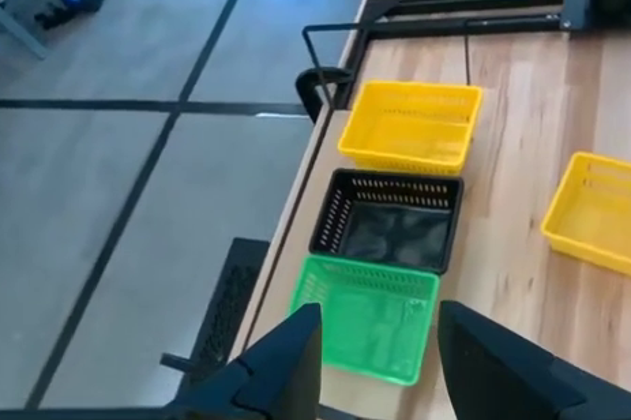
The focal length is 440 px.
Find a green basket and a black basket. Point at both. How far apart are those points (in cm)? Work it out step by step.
Green basket: at (378, 297), depth: about 52.0 cm
Black basket: at (386, 222), depth: about 56.4 cm
Gap across the image: about 9.1 cm
Depth gap = 56.4 - 52.0 = 4.4 cm
Total distance = sqrt(gap across the image^2 + depth gap^2) = sqrt(9.1^2 + 4.4^2) = 10.1 cm
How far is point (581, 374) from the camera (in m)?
0.068
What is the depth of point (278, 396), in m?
0.063
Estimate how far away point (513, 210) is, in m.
0.560
